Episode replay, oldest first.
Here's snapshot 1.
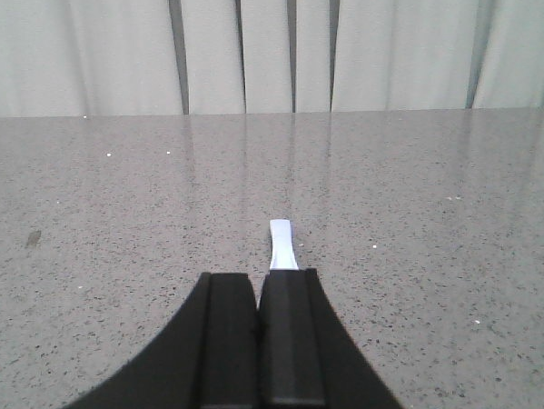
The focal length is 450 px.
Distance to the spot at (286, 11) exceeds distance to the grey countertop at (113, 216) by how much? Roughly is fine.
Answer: 0.27 meters
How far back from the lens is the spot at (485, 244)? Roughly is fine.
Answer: 0.36 meters
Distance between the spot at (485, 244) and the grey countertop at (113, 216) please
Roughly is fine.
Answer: 0.32 meters
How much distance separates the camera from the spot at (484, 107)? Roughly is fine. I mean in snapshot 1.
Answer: 0.75 meters
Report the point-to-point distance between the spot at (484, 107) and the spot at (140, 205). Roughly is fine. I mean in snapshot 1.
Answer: 0.60 meters
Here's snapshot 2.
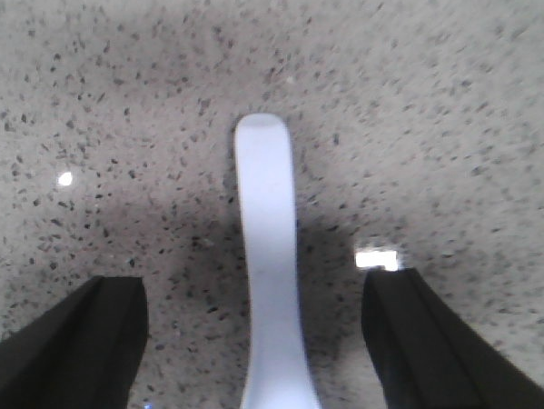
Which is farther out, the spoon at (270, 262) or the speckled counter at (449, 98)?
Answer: the speckled counter
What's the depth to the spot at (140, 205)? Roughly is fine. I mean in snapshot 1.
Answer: 0.43 meters
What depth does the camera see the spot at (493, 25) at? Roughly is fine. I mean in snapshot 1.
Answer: 0.70 meters
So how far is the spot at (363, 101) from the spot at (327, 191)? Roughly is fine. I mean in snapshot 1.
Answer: 0.33 meters
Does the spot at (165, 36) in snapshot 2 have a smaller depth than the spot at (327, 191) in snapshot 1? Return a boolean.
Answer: true
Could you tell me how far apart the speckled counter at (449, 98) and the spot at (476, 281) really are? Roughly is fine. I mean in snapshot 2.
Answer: 0.07 meters
